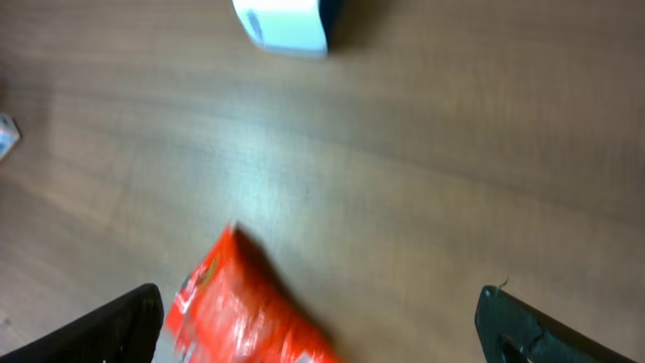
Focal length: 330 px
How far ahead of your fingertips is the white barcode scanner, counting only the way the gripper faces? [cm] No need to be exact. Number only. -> 24
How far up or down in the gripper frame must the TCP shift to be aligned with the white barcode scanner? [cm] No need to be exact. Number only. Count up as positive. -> +8
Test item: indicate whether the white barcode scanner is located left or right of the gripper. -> left
